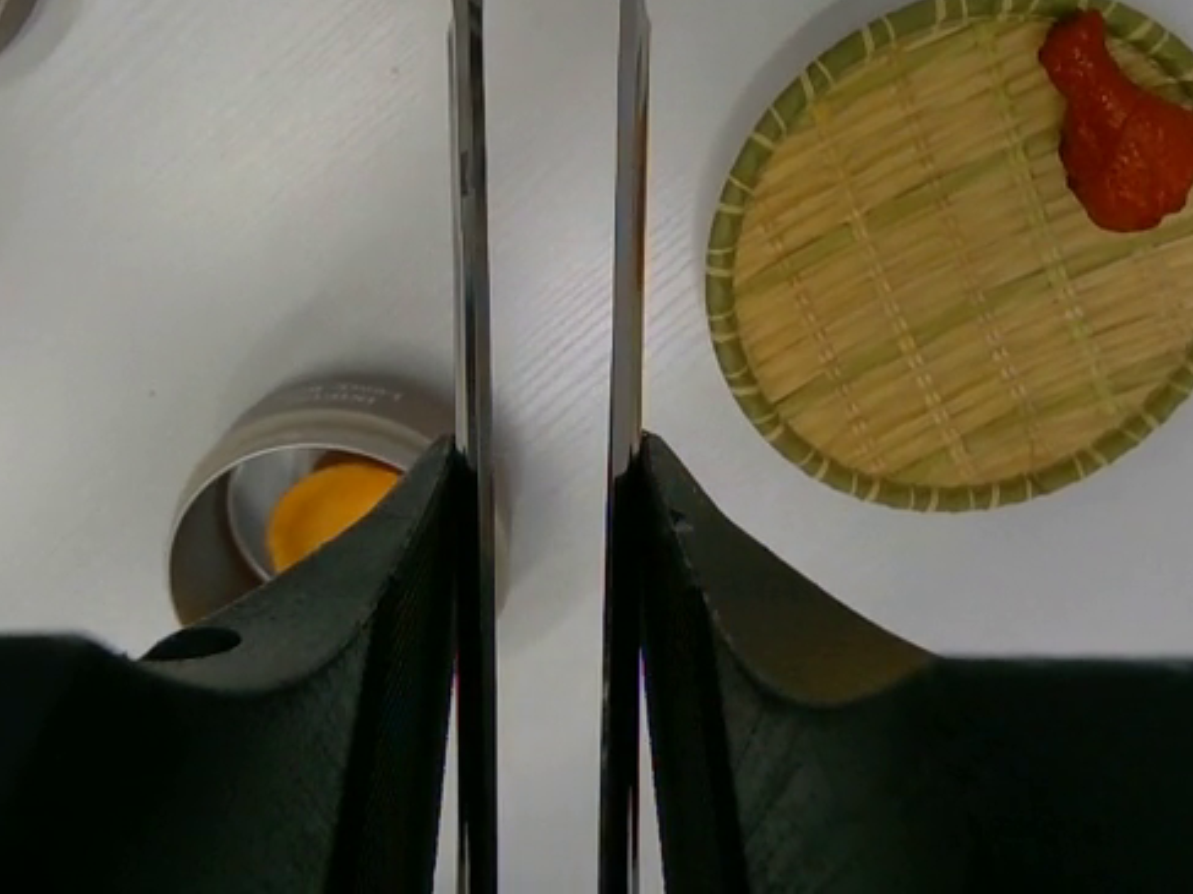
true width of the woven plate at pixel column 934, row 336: 7 in
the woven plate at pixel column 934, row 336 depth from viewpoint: 13 in
